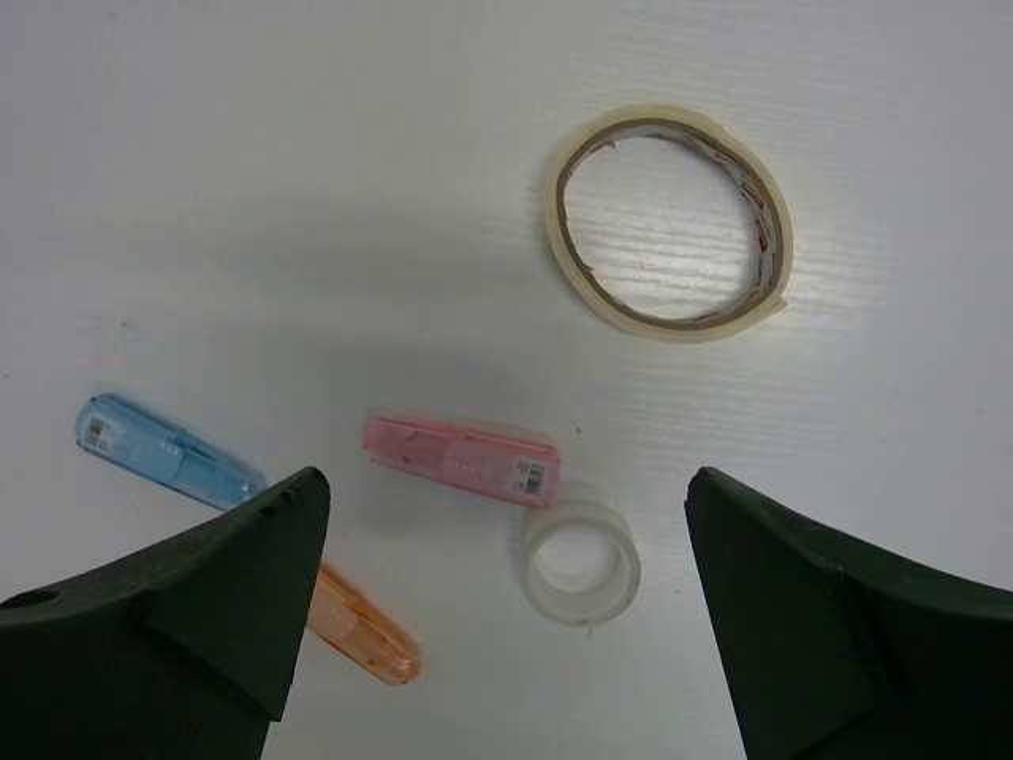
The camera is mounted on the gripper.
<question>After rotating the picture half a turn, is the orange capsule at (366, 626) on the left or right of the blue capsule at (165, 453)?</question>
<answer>left</answer>
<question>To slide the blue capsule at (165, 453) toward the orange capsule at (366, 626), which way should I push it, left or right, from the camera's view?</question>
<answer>right</answer>
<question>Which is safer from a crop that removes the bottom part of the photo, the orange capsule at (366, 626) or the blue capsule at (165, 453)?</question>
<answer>the blue capsule</answer>
